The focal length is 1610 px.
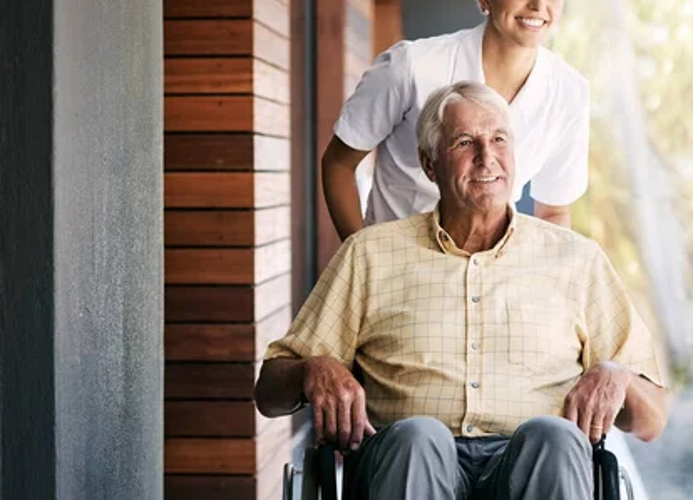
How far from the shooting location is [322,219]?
613 centimetres

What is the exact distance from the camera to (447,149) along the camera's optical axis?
9.28 feet

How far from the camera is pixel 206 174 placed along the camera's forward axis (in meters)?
4.03

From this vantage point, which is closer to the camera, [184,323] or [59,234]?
[59,234]

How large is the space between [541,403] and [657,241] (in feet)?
11.5

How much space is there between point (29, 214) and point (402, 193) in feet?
3.24

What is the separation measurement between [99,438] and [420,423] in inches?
24.3

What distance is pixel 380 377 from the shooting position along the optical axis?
2846 millimetres

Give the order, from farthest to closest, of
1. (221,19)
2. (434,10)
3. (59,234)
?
(434,10) → (221,19) → (59,234)

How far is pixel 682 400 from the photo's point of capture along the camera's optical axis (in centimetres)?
617

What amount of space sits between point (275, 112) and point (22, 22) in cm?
189

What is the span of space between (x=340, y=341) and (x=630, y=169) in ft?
11.6

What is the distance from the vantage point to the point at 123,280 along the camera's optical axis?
299cm

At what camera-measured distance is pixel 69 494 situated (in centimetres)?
260

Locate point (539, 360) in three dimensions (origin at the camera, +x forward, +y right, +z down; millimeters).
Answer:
(2790, 334, 191)

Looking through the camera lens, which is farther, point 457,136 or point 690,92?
point 690,92

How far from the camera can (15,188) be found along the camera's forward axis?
249cm

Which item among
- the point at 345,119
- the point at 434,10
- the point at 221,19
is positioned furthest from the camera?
the point at 434,10

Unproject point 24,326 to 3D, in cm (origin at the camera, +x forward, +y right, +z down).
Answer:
(250, -50, 12)

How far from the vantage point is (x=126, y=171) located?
3018 mm

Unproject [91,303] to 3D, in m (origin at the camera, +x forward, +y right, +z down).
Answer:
(2.75, -0.44, 0.09)

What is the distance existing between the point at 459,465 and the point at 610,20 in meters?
3.63
